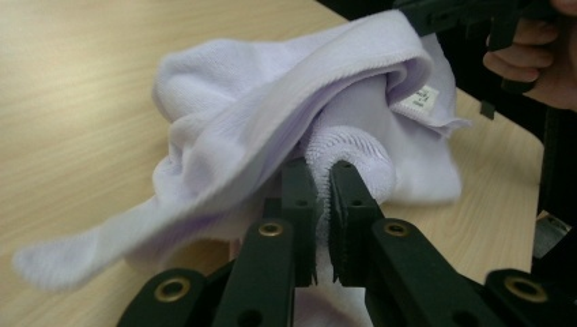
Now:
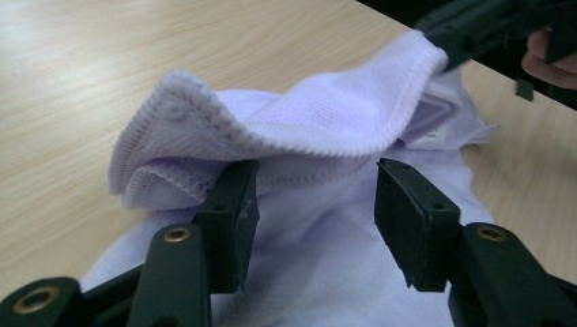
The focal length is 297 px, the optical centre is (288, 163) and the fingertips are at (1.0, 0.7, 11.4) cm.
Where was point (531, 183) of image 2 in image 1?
[487, 186]
